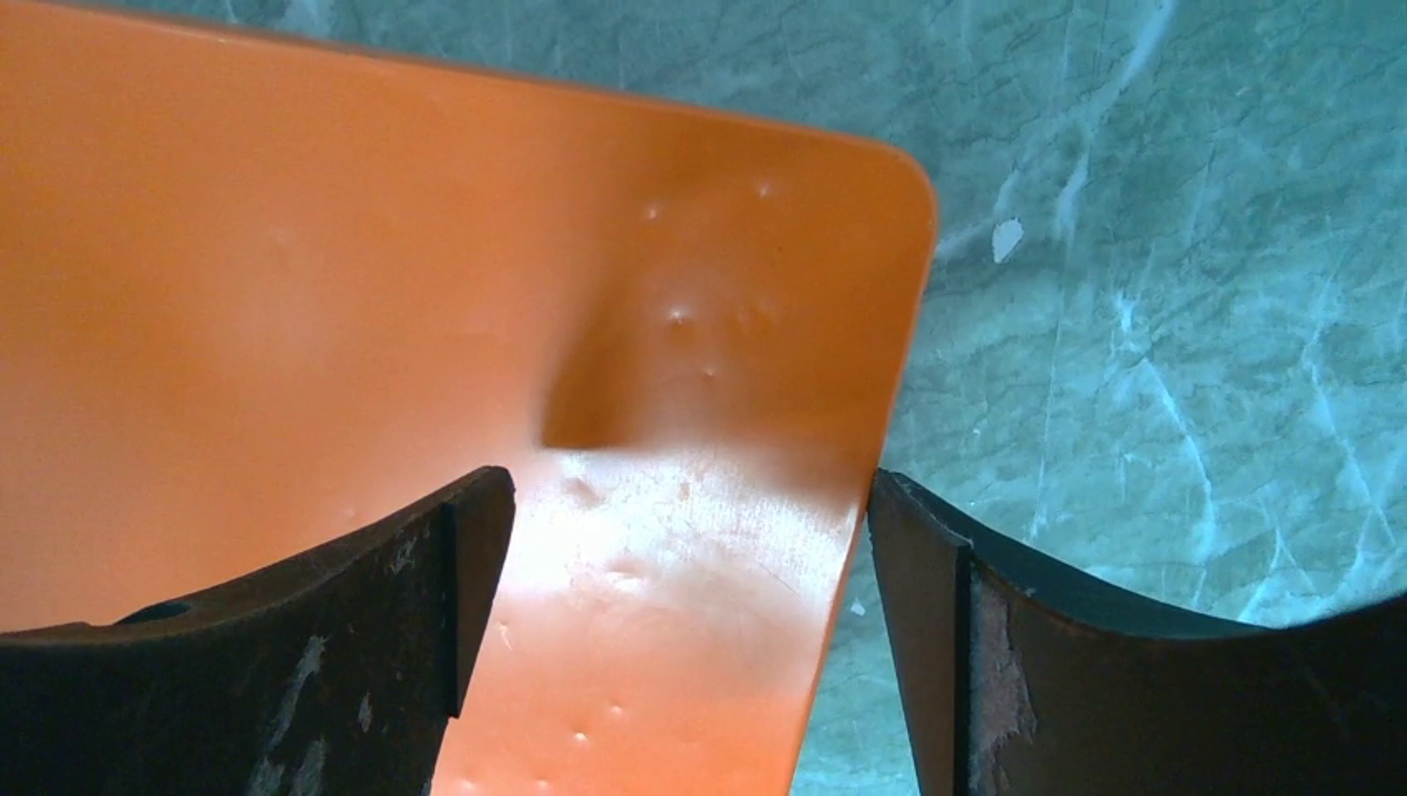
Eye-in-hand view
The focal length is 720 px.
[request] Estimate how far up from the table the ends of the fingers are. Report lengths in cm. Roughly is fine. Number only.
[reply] 7
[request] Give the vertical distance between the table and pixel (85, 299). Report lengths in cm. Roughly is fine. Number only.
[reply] 7
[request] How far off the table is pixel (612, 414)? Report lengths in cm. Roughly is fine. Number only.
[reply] 7
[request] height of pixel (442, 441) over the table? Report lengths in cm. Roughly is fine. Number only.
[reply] 7
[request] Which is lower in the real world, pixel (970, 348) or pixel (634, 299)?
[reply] pixel (970, 348)
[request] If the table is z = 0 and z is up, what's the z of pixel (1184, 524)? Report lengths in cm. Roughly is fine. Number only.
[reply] 0
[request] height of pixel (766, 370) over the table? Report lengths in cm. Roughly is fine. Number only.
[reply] 7
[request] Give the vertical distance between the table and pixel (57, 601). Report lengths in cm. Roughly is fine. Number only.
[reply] 8
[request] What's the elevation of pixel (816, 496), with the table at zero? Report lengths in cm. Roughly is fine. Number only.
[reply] 7
